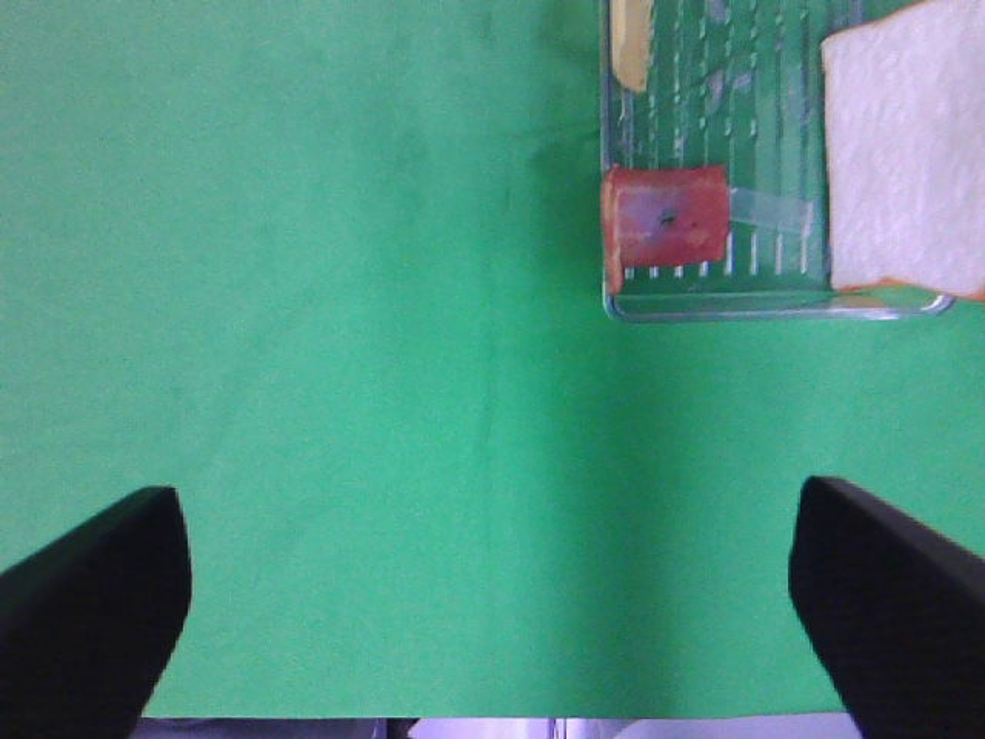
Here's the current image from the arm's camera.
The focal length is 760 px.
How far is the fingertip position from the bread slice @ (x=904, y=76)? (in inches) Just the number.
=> 10.0
